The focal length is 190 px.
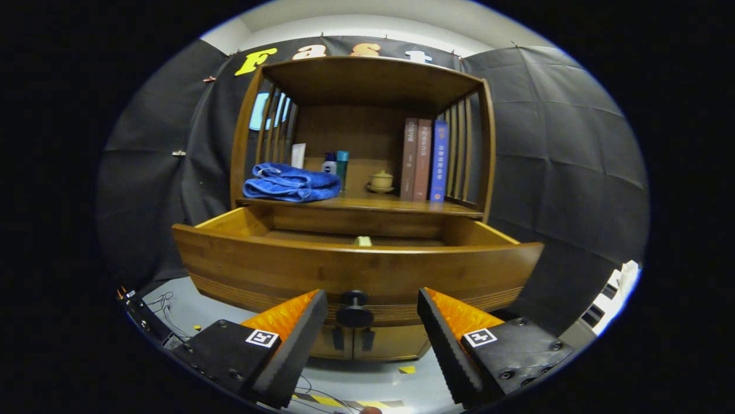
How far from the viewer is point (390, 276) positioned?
0.565ft

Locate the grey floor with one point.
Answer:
(370, 380)

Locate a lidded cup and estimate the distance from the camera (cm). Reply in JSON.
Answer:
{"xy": [381, 180], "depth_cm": 58.3}

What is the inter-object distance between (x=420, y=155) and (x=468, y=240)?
0.294m

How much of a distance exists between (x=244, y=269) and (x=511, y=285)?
0.338 meters

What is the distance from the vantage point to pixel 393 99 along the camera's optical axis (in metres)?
0.544

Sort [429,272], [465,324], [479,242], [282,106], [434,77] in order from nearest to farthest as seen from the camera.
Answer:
[465,324] → [429,272] → [479,242] → [434,77] → [282,106]

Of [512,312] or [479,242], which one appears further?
[512,312]

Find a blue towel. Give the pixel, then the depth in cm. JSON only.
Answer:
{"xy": [291, 183], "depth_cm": 36.5}

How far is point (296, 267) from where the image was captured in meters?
0.167

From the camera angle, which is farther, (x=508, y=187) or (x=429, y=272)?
(x=508, y=187)

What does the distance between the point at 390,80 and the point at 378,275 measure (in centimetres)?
51.6

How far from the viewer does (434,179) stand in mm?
501

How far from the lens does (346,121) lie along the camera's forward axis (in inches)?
25.08

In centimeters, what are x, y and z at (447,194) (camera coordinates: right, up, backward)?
(23.8, 4.3, -54.1)

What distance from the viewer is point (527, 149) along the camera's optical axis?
2.069 feet

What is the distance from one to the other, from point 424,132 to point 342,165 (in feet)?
0.899

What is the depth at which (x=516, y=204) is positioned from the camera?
0.716m

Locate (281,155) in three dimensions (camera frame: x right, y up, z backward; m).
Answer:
(-0.275, 0.191, -0.555)

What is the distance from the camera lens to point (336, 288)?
17.3 centimetres
